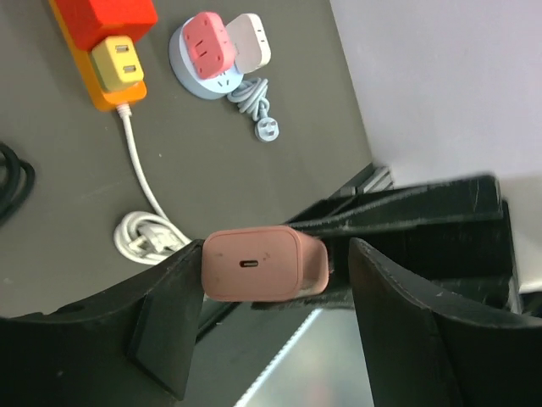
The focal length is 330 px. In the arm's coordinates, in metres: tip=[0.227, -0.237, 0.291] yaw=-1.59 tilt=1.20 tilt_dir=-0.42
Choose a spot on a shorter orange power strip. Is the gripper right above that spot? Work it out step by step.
Shorter orange power strip: pixel (106, 101)
Going straight down, the gripper lands at: (277, 246)
Gap right in the image ~ -0.012 m
Gap up in the image ~ 0.153 m
Image right, in the arm's axes = (cos(yaw), sin(yaw)) = (cos(-1.59), sin(-1.59)) = (-0.019, -1.000)
Image up, in the arm's axes = (-sin(yaw), cos(yaw)) = (1.000, -0.019)
Move = gap right * image right + gap up * image up = -0.012 * (-0.019, -1.000) + 0.153 * (1.000, -0.019) = (0.153, 0.009) m
Target = tip + move = (0.227, -0.237) + (0.153, 0.009) = (0.380, -0.228) m
Length of the move = sqrt(0.153**2 + 0.009**2) = 0.153 m
Lined up (within 0.02 m)? 0.153 >= 0.02, so no
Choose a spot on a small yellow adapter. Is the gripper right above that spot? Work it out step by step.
Small yellow adapter: pixel (119, 71)
Going straight down, the gripper lands at: (277, 246)
Gap right in the image ~ -0.016 m
Gap up in the image ~ 0.163 m
Image right, in the arm's axes = (cos(yaw), sin(yaw)) = (cos(-1.59), sin(-1.59)) = (-0.019, -1.000)
Image up, in the arm's axes = (-sin(yaw), cos(yaw)) = (1.000, -0.019)
Move = gap right * image right + gap up * image up = -0.016 * (-0.019, -1.000) + 0.163 * (1.000, -0.019) = (0.163, 0.013) m
Target = tip + move = (0.227, -0.237) + (0.163, 0.013) = (0.390, -0.224) m
Length of the move = sqrt(0.163**2 + 0.013**2) = 0.164 m
Lined up (within 0.02 m)? 0.164 >= 0.02, so no
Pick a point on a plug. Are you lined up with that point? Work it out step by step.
Plug: pixel (246, 30)
Going straight down, the gripper lands at: (277, 246)
Gap right in the image ~ 0.127 m (measured parallel to the ground, though from here the point appears left of the landing spot)
Gap up in the image ~ 0.278 m
Image right, in the arm's axes = (cos(yaw), sin(yaw)) = (cos(-1.59), sin(-1.59)) = (-0.019, -1.000)
Image up, in the arm's axes = (-sin(yaw), cos(yaw)) = (1.000, -0.019)
Move = gap right * image right + gap up * image up = 0.127 * (-0.019, -1.000) + 0.278 * (1.000, -0.019) = (0.276, -0.132) m
Target = tip + move = (0.227, -0.237) + (0.276, -0.132) = (0.503, -0.369) m
Length of the move = sqrt(0.276**2 + (-0.132)**2) = 0.306 m
Lined up (within 0.02 m)? 0.306 >= 0.02, so no
